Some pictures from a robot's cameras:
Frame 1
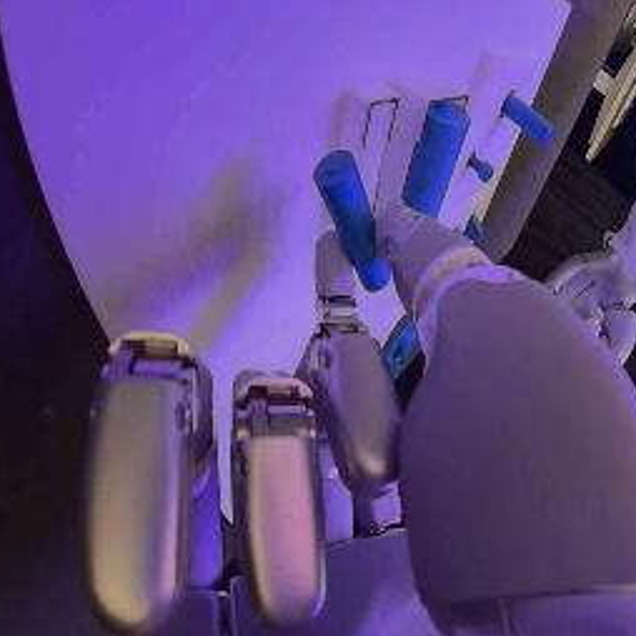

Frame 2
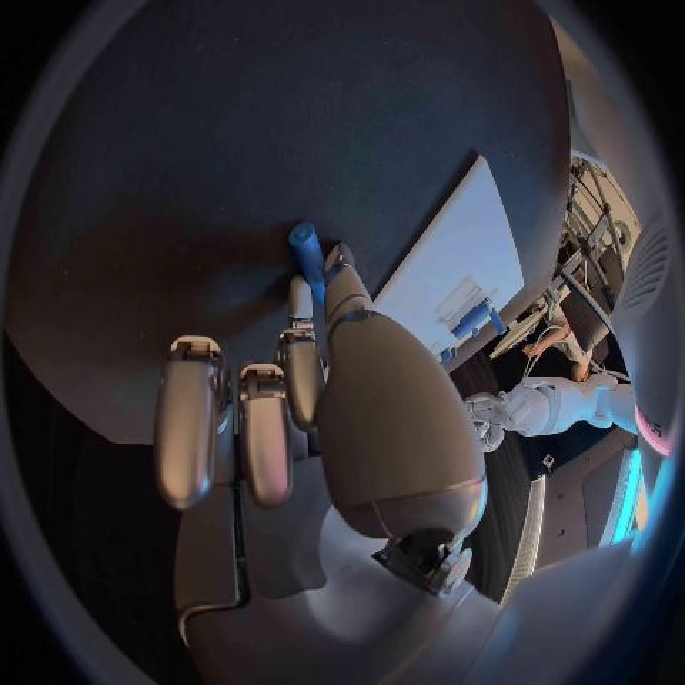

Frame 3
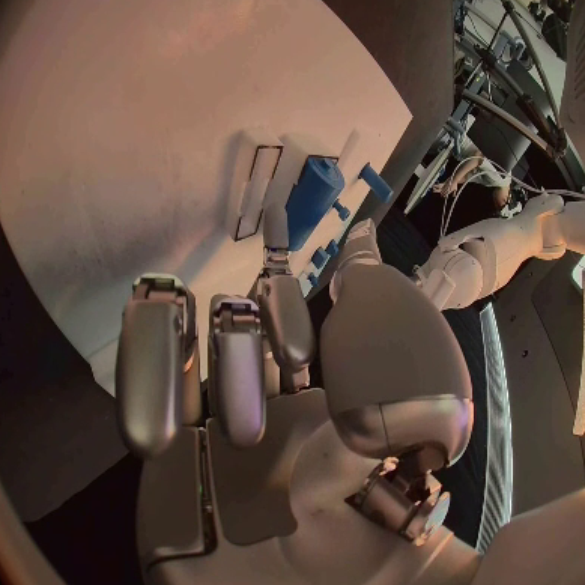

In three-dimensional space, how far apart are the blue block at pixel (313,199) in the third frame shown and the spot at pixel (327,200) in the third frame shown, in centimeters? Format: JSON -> {"result_cm": 1.0}
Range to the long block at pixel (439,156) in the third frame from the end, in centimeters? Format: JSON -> {"result_cm": 15.1}
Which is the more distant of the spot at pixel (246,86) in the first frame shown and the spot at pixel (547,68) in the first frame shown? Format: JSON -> {"result": "spot at pixel (547,68) in the first frame shown"}
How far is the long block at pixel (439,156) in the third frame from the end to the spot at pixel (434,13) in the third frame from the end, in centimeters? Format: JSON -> {"result_cm": 5.7}
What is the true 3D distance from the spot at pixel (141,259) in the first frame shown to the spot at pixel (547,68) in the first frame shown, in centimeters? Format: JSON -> {"result_cm": 37.9}
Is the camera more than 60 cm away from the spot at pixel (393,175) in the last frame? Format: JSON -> {"result": false}
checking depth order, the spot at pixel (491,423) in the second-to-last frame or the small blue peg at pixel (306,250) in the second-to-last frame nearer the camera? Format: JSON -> {"result": "small blue peg at pixel (306,250) in the second-to-last frame"}
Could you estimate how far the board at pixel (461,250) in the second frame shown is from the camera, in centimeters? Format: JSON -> {"result_cm": 14.5}
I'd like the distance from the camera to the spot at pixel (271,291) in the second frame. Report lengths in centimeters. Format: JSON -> {"result_cm": 12.1}
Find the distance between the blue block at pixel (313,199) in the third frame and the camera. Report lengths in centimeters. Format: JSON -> {"result_cm": 12.2}
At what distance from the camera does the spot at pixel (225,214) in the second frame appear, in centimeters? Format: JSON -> {"result_cm": 7.4}
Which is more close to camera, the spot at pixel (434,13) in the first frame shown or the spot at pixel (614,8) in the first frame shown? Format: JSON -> {"result": "spot at pixel (434,13) in the first frame shown"}
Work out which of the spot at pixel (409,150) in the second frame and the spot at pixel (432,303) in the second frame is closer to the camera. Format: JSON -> {"result": "spot at pixel (409,150) in the second frame"}
